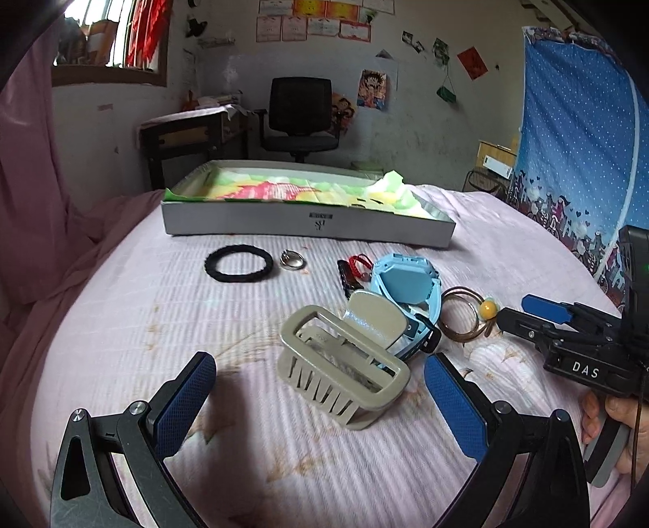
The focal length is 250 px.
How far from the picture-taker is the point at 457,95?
5.485 ft

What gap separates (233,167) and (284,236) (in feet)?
0.872

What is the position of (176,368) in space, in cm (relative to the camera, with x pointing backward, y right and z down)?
(-11.4, -7.8, 4.6)

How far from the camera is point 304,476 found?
0.080 metres

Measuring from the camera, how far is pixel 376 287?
0.184 meters

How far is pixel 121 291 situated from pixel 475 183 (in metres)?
1.774

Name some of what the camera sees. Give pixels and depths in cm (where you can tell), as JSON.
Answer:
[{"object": "silver ring", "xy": [292, 260]}, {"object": "blue dotted cloth", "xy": [576, 142]}, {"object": "red cord", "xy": [357, 262]}, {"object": "blue watch", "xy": [406, 280], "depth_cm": 18.9}, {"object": "black hair tie", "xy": [212, 264]}]

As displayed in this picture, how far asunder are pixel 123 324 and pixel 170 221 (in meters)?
0.125

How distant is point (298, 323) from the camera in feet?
0.373

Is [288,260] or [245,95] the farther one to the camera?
[245,95]

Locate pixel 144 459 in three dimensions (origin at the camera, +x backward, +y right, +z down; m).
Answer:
(-0.040, -0.046, 0.046)

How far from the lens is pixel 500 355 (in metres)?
0.160

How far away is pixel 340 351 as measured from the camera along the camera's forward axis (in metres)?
0.117

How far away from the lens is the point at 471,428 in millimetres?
61

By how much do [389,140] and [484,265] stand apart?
216.6cm

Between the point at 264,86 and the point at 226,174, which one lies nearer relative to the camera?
the point at 226,174

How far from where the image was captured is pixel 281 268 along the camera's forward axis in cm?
20.4

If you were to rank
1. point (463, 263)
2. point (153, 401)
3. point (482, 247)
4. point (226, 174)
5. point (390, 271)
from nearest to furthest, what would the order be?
point (153, 401), point (390, 271), point (463, 263), point (482, 247), point (226, 174)
